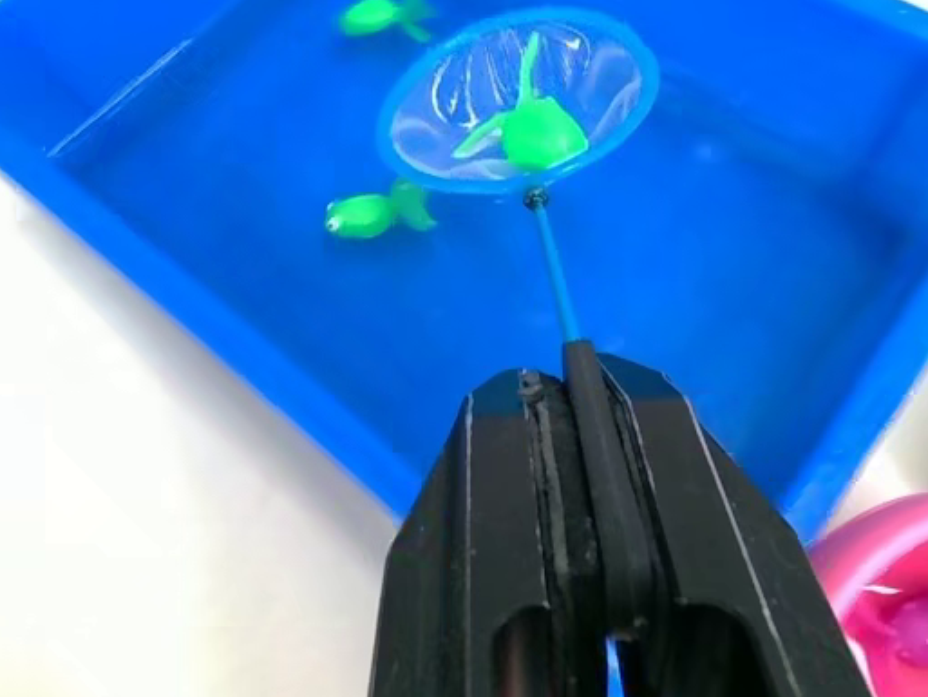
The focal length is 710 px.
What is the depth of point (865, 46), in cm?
20.7
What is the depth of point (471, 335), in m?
0.231
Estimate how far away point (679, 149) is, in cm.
24.8
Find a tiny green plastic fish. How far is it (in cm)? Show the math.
Position in the image: (377, 11)
Endpoints: (352, 6), (433, 13)
Size in pixels = √((433 - 352)² + (13 - 6)²) = 81 px
Actual size ≈ 3.2 cm
Depth = focal length · actual size / size in pixels = 710 · 3.2 / 81 = 28.0 cm
